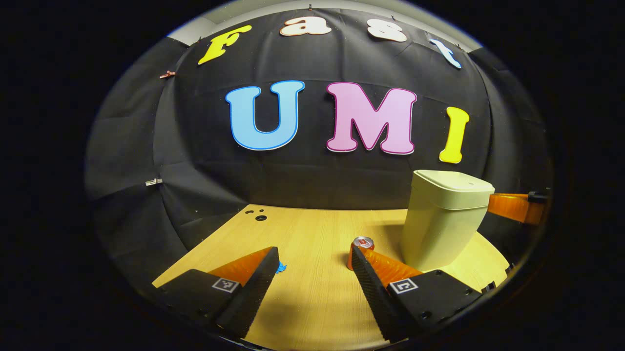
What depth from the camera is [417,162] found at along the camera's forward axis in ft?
1.842

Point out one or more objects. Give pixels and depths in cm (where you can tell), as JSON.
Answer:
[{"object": "bin", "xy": [442, 229], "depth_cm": 24.3}, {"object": "desk", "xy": [312, 234], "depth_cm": 57.3}, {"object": "can", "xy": [361, 243]}]

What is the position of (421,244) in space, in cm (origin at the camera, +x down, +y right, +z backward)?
(18.7, 26.5, -30.1)

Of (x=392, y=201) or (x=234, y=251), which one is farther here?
(x=392, y=201)

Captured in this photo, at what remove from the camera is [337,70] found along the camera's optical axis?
0.464 m

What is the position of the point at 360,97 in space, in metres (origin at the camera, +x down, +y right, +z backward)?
(-0.347, 0.163, -0.497)

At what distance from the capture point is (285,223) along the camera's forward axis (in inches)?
25.34

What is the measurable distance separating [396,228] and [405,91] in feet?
2.099

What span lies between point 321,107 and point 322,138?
14.1 centimetres

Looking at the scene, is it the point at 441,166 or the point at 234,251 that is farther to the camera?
the point at 441,166

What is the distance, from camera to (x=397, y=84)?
448mm

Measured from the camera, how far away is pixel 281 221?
661mm

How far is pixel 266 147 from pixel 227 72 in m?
0.490

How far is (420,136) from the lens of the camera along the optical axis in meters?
0.516

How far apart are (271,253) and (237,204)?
752mm

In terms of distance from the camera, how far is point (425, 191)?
313 millimetres

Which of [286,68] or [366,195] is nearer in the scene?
[286,68]

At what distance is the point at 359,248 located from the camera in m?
0.141
